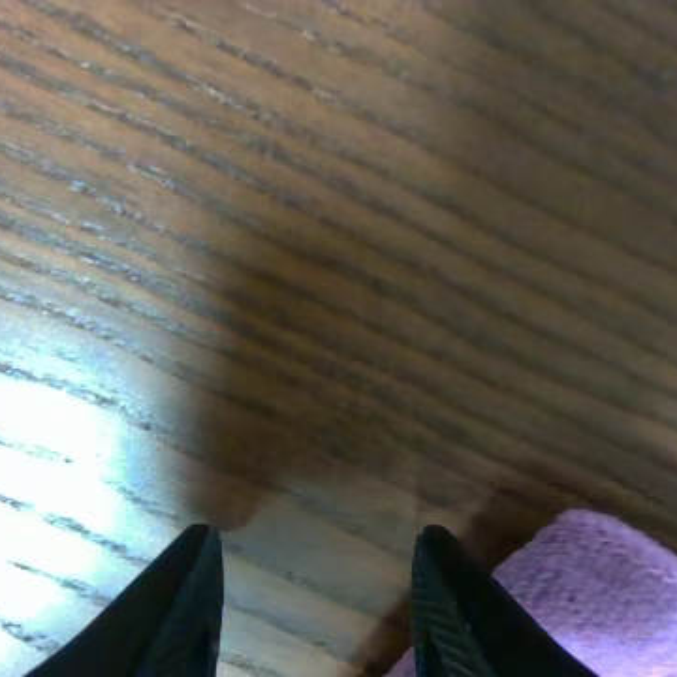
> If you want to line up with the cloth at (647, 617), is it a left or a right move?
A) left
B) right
B
